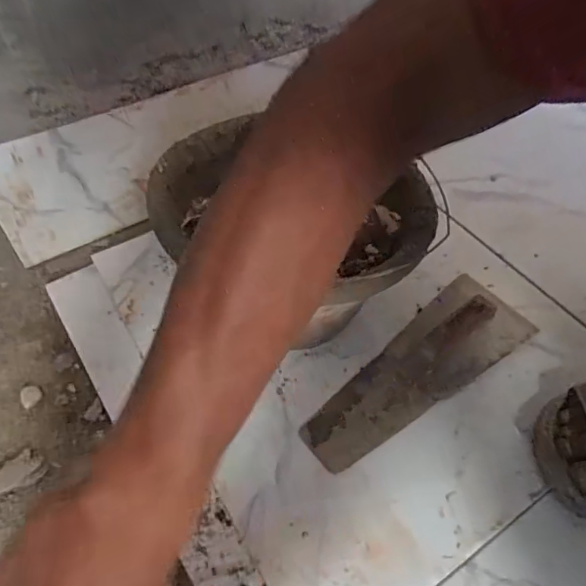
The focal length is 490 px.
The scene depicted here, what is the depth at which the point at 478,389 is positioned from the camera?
0.516 metres

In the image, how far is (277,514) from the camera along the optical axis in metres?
0.432

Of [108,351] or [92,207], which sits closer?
[108,351]

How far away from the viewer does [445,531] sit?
1.383 feet

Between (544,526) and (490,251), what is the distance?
0.339 metres

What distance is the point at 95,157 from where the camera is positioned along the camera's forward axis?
64.7 cm

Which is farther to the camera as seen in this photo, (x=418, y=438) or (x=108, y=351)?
(x=108, y=351)

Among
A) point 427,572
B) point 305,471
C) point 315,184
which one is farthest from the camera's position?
point 305,471

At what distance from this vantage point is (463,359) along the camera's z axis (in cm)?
51.5

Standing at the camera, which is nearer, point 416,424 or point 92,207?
point 416,424

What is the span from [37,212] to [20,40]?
7.79 inches

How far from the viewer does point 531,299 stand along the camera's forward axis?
0.592 m

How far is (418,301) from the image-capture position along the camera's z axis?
57.6 cm

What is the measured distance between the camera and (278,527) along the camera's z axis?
0.425 m

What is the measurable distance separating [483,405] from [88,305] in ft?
1.468

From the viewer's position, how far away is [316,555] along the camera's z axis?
0.411 meters

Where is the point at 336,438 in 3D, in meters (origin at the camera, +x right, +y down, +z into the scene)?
(0.042, 0.139, 0.464)

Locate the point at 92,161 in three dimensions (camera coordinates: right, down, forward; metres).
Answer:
(-0.263, -0.173, 0.648)

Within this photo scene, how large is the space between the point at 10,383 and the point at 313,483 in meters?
0.353

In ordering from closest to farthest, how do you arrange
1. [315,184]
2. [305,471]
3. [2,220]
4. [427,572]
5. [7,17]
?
[315,184] → [427,572] → [305,471] → [7,17] → [2,220]

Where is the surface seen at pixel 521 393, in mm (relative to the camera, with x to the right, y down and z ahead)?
(245, 108, 520)

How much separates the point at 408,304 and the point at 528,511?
0.240 metres

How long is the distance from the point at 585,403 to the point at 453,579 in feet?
0.680
